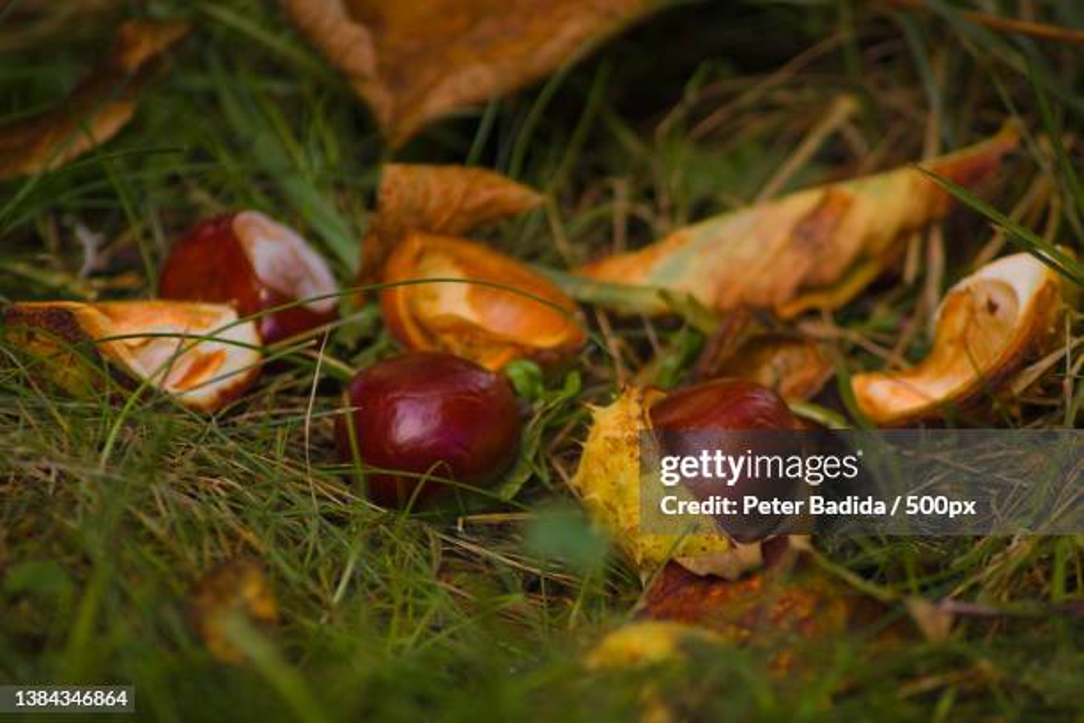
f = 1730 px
| camera-to-chestnut at x=429, y=426 distance | 12.1 inches |
| 3D distance between the curled dry leaf at x=801, y=238 and the chestnut at x=429, y=426 | 4.2 inches |
| the curled dry leaf at x=801, y=238 physical width | 1.0 inches |
